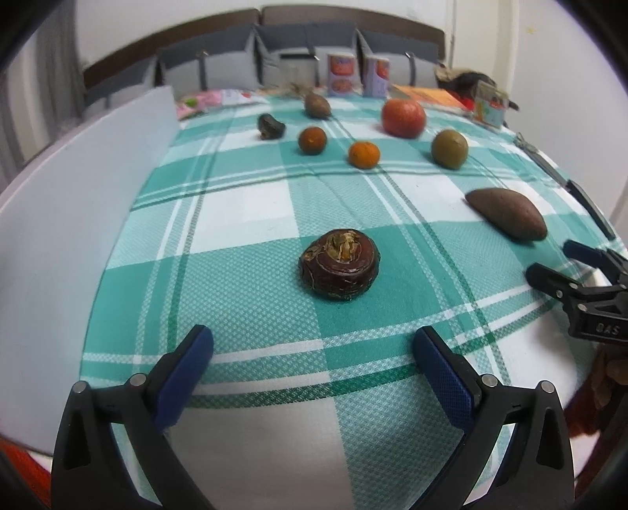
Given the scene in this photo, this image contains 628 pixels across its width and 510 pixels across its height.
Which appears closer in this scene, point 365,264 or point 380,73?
point 365,264

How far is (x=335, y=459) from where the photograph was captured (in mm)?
74

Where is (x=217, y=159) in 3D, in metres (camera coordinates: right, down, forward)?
(-0.110, -0.118, 0.252)

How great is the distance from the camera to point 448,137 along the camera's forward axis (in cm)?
21.7

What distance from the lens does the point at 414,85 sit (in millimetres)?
1085

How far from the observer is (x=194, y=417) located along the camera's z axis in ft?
0.274

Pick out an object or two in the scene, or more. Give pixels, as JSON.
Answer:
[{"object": "dark brown water chestnut", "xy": [339, 270]}, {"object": "white board", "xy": [79, 219]}]

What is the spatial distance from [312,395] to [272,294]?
2.30 inches

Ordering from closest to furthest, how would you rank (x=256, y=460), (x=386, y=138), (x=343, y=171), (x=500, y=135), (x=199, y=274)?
1. (x=256, y=460)
2. (x=199, y=274)
3. (x=343, y=171)
4. (x=386, y=138)
5. (x=500, y=135)

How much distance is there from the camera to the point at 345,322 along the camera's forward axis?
11.8 centimetres

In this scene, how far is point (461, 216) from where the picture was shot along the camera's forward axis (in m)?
0.177

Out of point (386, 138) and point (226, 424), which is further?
point (386, 138)

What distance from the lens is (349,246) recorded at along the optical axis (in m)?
0.123

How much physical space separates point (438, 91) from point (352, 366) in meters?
0.816

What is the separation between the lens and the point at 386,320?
0.117 m

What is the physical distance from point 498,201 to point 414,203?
0.081m

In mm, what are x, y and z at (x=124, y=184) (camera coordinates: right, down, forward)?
(-185, -75, 179)

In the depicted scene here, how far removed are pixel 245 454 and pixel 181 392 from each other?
0.038 m
